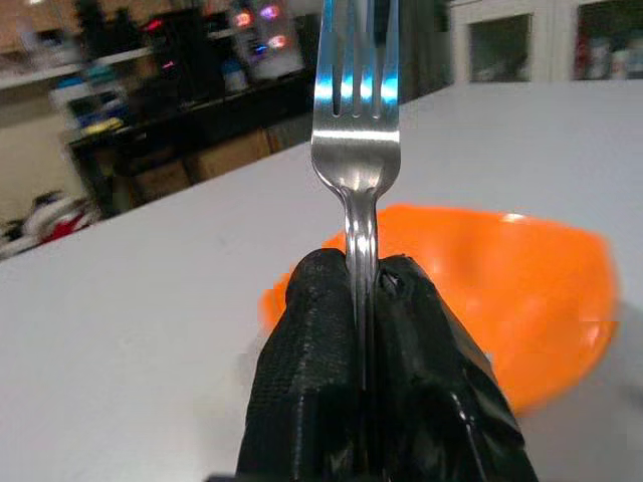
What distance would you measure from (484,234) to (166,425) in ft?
0.822

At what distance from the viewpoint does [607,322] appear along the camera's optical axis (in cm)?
18.8

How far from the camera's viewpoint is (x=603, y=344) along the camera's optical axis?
0.591ft

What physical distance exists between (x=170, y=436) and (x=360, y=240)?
0.224 m

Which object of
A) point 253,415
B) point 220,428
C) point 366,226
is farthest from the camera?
point 220,428

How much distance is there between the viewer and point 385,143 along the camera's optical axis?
11.2 cm

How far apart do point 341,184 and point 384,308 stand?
48 millimetres

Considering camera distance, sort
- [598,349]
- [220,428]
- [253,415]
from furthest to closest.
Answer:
1. [220,428]
2. [598,349]
3. [253,415]

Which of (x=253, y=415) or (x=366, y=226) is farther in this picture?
(x=366, y=226)

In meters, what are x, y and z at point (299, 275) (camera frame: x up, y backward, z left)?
(-0.007, -0.087, 0.005)

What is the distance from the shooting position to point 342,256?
9.8cm

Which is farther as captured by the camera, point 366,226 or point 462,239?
point 462,239

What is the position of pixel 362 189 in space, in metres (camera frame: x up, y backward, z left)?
(0.014, -0.110, -0.010)

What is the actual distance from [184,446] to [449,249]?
0.724ft

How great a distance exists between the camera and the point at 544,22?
1005 mm

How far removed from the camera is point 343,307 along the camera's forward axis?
2.90 inches

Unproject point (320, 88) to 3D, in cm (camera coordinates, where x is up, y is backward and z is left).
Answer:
(4.5, -12.0, 0.1)

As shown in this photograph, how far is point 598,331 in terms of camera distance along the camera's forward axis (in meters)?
0.187

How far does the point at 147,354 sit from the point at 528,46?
46.26 inches

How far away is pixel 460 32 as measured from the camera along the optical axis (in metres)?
1.149

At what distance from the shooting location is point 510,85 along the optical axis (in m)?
0.862

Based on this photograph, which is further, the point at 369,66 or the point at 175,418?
the point at 175,418
